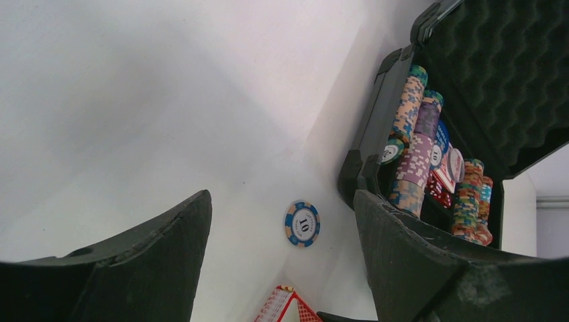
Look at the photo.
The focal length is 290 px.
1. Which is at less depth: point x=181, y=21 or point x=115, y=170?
Point x=115, y=170.
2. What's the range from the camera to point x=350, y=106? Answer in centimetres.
32.4 centimeters.
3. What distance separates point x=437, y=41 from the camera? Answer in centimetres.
35.3 centimeters.
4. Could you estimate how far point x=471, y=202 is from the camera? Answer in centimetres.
40.4 centimeters.
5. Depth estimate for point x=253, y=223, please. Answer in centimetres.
22.6 centimeters.
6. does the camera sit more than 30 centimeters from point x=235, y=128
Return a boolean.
False
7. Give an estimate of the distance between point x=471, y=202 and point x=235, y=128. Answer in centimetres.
36.0 centimeters.
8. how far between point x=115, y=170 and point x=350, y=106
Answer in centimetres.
24.2 centimeters.
